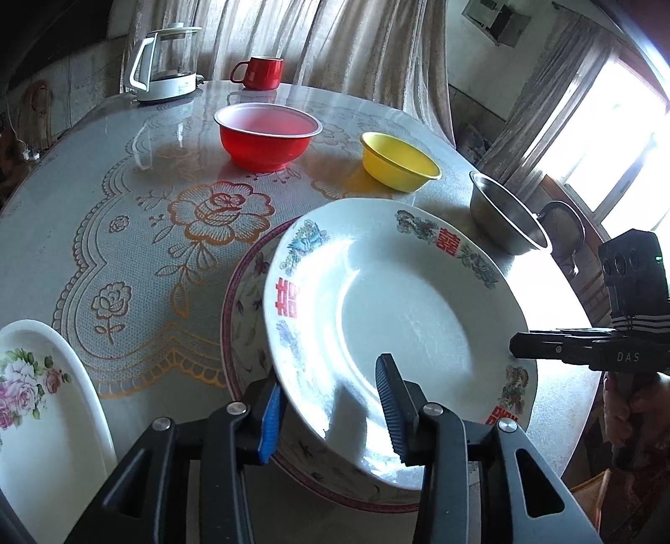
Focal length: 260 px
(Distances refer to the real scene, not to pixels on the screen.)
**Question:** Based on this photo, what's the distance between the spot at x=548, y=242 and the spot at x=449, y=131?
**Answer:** Estimated: 189.8cm.

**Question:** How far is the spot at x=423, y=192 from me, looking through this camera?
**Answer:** It's roughly 33.0cm from the lens.

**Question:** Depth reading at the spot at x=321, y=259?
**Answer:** 16.0cm or so.

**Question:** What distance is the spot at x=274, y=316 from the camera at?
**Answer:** I'd estimate 11.0cm.

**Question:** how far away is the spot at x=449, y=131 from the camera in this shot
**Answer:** I'd say 162.7cm.

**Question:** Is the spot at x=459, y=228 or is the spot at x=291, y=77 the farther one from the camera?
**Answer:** The more distant is the spot at x=291, y=77.

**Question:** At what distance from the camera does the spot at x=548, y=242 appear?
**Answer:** 29.9cm from the camera.

